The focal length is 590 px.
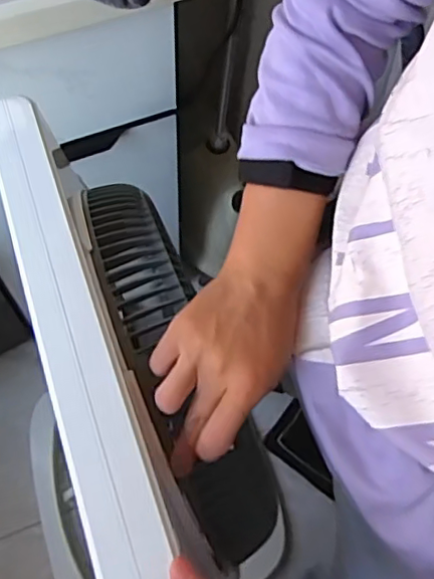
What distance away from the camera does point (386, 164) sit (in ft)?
0.879

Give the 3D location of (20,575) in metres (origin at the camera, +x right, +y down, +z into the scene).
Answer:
(-0.360, 0.490, 1.204)

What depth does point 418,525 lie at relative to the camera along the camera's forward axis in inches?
15.00

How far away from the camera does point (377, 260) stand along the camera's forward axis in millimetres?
323

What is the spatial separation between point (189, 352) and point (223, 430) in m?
0.049

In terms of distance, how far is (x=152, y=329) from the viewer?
0.537 metres

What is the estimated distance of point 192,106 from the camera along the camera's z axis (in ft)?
3.582

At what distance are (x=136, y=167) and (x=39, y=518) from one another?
2.415 feet

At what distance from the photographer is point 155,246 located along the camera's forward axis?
21.34 inches

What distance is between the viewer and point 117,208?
54.7 centimetres

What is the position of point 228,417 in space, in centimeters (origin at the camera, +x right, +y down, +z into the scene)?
(0.6, 7.0, 38.2)

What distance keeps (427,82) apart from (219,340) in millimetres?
208

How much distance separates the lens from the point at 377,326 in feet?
1.062

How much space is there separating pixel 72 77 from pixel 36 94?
49 mm

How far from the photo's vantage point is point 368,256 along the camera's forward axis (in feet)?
1.067

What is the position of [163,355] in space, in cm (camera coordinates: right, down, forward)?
(-3.5, 3.7, 39.5)
